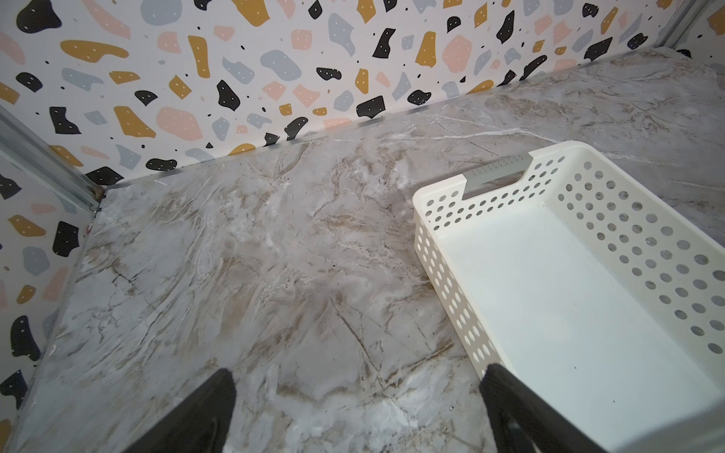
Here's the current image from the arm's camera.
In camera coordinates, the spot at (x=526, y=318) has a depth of 262 mm.
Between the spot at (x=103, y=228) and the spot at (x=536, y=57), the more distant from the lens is the spot at (x=536, y=57).
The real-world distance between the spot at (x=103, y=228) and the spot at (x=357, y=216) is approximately 385 mm.
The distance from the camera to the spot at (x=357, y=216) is 355 mm.
